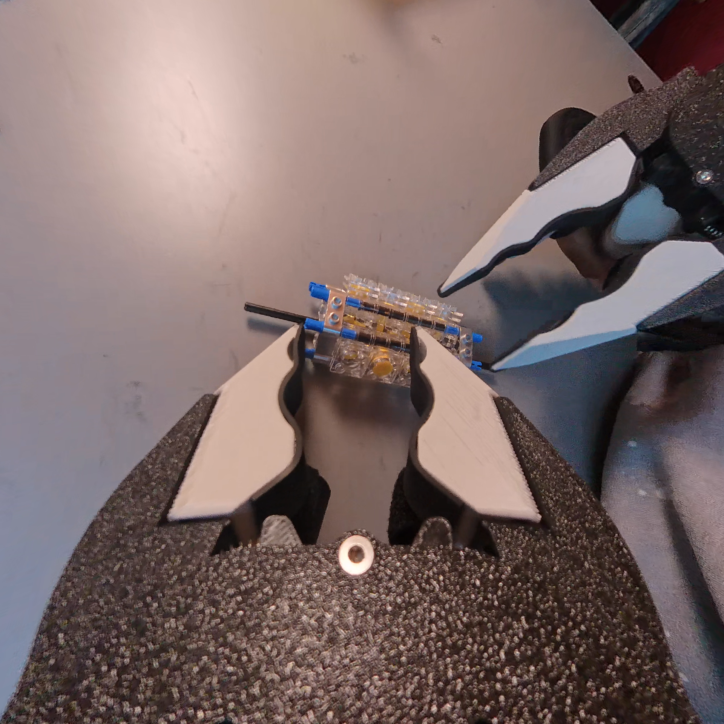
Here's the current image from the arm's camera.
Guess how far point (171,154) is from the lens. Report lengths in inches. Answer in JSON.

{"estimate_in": 6.0}

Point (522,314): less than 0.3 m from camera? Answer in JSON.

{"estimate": true}

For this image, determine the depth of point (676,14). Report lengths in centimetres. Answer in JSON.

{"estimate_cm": 60.3}

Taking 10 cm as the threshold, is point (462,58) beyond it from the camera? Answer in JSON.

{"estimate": true}

